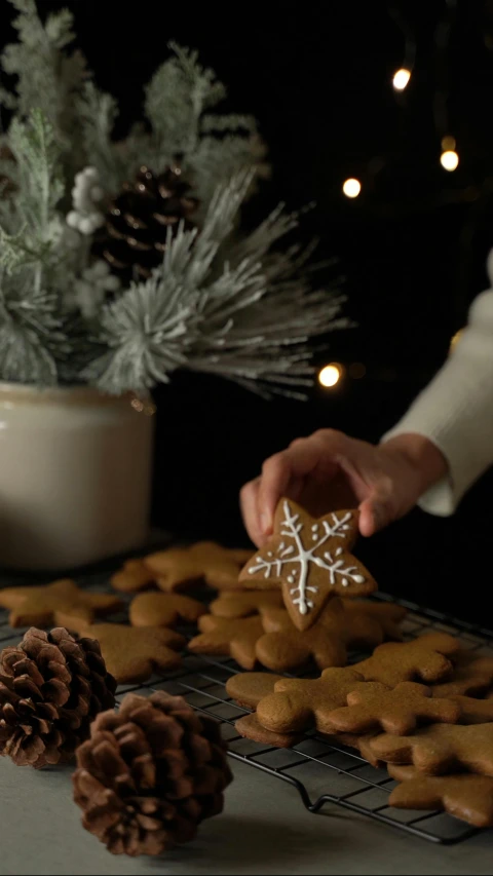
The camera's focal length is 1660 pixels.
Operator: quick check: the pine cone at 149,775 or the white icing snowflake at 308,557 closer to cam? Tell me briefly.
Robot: It's the pine cone.
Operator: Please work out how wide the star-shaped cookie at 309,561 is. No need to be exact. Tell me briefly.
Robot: Roughly 70 millimetres.
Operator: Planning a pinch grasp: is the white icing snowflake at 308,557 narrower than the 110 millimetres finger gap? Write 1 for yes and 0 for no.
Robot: 1
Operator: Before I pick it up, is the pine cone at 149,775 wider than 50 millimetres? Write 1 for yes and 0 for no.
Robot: 1
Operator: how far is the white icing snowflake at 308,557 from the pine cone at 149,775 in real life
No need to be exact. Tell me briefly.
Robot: Around 226 millimetres, point to point.
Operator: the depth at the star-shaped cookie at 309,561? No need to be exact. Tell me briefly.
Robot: The star-shaped cookie at 309,561 sits about 957 millimetres away.
